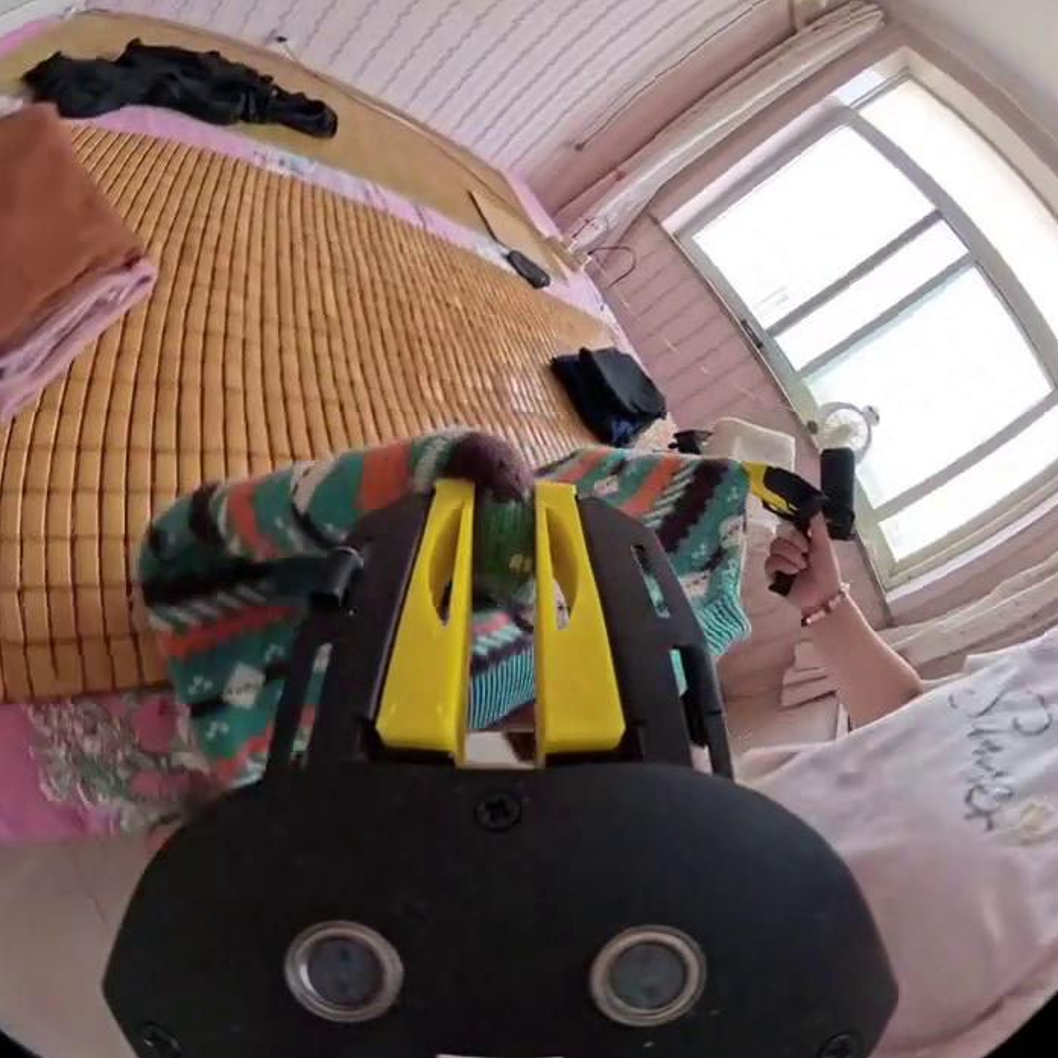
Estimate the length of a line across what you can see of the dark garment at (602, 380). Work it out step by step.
Actual span ~ 22.2 cm
Opposite edges: (580, 351), (641, 432)
Span in the image = sqrt((641 - 580)**2 + (432 - 351)**2) = 101 px
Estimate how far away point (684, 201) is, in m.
1.684
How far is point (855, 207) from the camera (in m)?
1.319
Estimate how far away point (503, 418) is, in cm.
66.4
